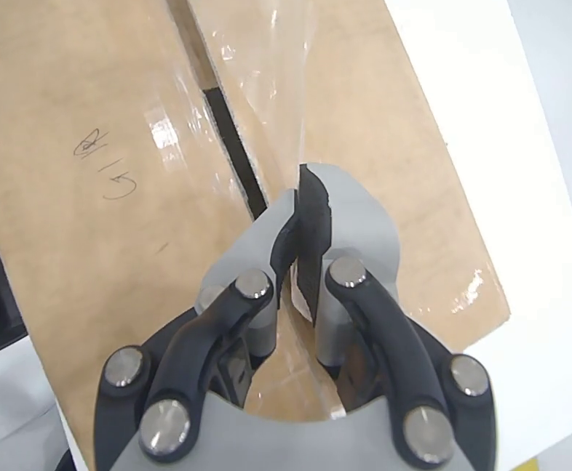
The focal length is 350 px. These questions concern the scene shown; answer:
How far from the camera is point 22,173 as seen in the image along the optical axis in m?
0.17

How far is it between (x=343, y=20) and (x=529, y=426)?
477 millimetres

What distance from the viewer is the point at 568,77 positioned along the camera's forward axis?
1.11 metres

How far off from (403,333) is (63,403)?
0.17 meters

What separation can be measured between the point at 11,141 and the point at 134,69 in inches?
2.67

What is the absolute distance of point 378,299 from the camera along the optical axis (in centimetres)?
8.2

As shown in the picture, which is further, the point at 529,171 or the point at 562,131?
the point at 562,131

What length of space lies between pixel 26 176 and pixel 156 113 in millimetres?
68

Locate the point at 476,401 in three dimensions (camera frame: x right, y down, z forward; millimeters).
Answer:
(36, 32, 68)

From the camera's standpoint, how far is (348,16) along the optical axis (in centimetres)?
19.2

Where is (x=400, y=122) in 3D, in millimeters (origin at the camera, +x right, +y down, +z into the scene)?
(66, -66, 197)

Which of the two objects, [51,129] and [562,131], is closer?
[51,129]

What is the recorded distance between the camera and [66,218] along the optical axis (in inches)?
6.70

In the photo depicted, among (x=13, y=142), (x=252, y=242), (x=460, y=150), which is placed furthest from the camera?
(x=460, y=150)

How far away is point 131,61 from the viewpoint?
0.562 ft

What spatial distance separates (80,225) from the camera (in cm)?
17.1

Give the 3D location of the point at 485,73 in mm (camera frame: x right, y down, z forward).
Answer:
(238, -193, 382)

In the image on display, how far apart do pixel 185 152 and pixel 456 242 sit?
16.1cm

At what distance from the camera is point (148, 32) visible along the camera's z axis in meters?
0.17

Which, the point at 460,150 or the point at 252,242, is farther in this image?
the point at 460,150

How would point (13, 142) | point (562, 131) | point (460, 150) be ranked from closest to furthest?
point (13, 142), point (460, 150), point (562, 131)

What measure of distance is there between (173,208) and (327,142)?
0.09m

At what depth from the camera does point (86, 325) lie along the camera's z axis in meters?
0.17
